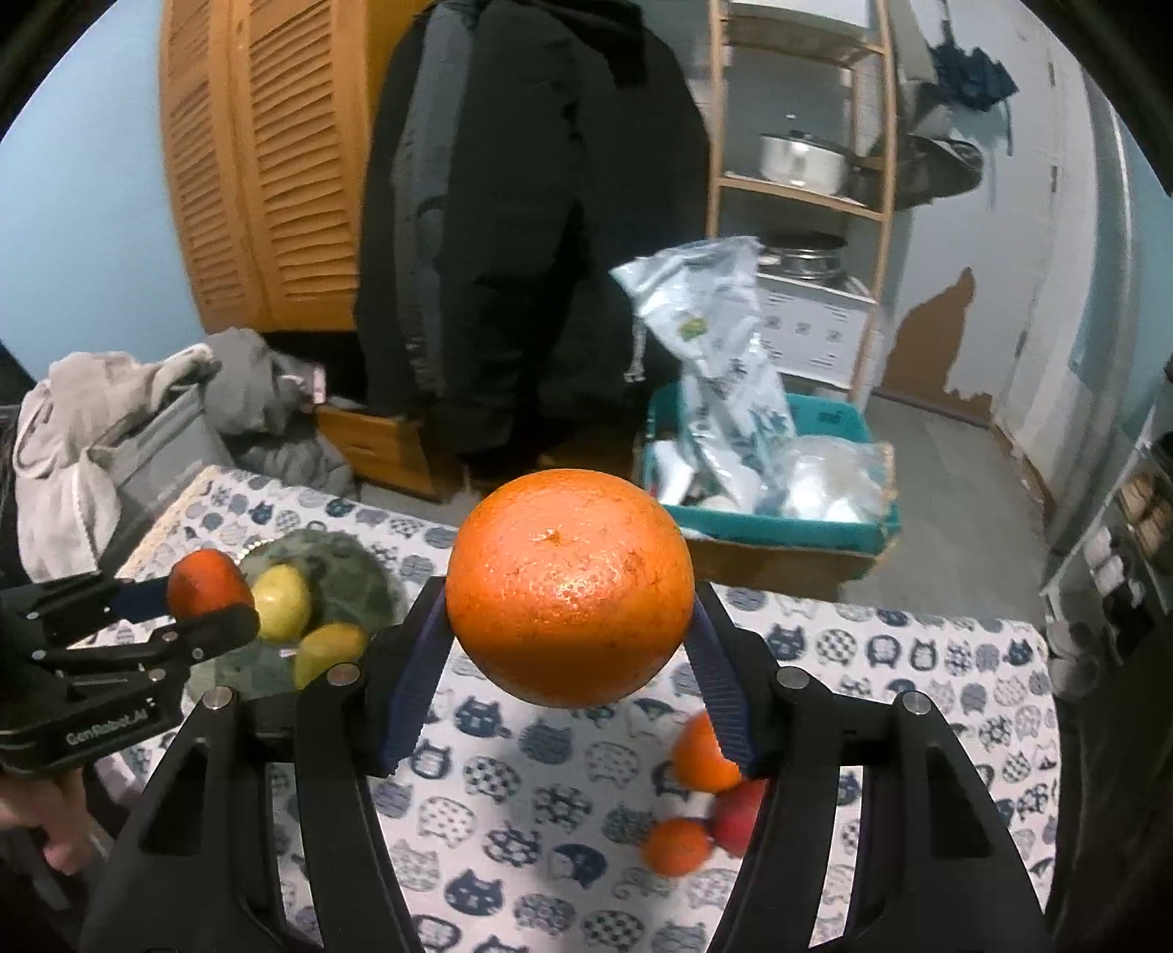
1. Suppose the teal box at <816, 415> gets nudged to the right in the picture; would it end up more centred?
no
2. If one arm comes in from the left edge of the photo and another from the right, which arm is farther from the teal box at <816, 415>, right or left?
left
